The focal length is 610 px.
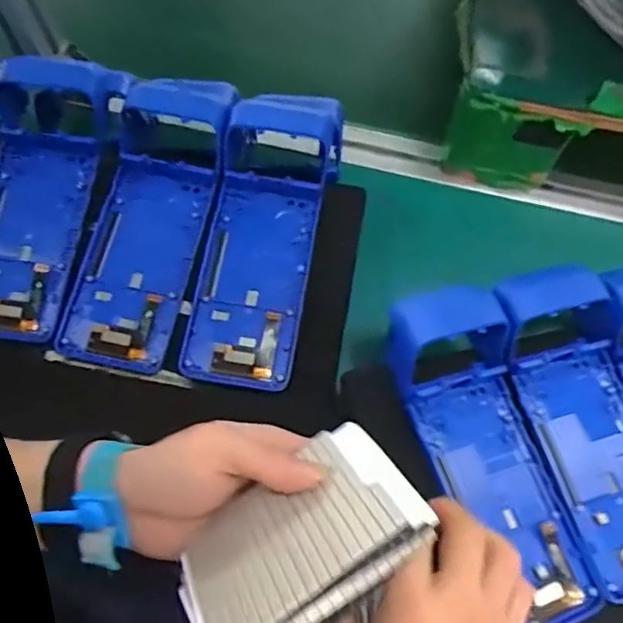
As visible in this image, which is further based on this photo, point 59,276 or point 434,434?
point 59,276

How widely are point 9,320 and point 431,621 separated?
351 millimetres

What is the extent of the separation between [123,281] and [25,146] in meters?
0.144

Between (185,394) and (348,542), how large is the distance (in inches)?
7.92

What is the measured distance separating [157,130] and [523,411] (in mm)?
390

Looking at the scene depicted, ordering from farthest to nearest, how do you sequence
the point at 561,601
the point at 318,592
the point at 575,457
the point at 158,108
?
the point at 158,108 > the point at 575,457 > the point at 561,601 > the point at 318,592

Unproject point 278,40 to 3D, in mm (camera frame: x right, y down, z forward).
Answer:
(-47, -384, 865)

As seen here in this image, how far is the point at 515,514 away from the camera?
0.408m

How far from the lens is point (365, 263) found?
64.4 centimetres

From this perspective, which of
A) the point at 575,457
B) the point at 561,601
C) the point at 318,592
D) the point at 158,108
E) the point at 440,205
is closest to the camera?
the point at 318,592

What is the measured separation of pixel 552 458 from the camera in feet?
1.416

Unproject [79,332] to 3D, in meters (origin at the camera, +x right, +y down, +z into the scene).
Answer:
(-0.170, 0.016, 0.448)

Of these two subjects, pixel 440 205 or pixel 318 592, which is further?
pixel 440 205

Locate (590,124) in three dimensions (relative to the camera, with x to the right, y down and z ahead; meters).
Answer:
(0.209, -0.140, 0.459)

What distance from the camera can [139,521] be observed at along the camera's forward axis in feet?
1.068

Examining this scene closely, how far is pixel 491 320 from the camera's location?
0.417 m

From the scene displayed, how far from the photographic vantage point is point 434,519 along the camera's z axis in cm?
28.1

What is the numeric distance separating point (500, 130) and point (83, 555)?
0.429 meters

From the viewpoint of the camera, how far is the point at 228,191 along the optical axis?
1.613 feet

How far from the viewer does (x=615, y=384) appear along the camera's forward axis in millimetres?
459

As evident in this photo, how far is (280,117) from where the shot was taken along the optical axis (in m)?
0.477

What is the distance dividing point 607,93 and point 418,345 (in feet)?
0.777

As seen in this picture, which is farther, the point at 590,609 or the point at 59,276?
the point at 59,276
